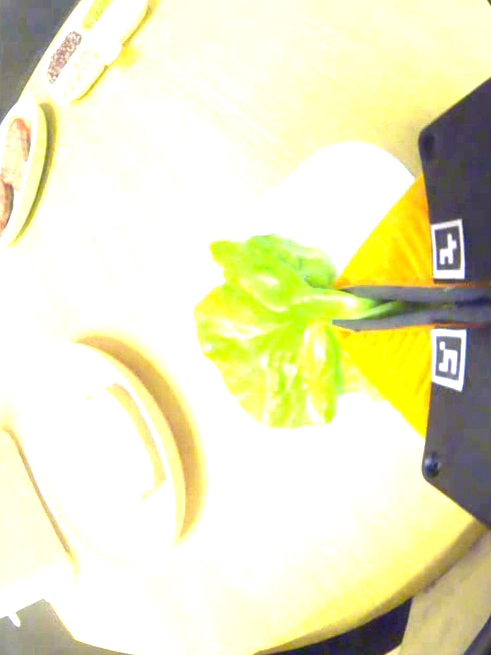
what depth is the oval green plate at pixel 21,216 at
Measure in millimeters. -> That's 286 millimeters.
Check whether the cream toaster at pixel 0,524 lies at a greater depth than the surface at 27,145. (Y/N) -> N.
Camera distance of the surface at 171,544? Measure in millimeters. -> Close to 212 millimeters.
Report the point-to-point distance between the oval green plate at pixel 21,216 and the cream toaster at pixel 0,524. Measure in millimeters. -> Approximately 362 millimeters.
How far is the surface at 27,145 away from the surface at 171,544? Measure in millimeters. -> Close to 454 millimeters.
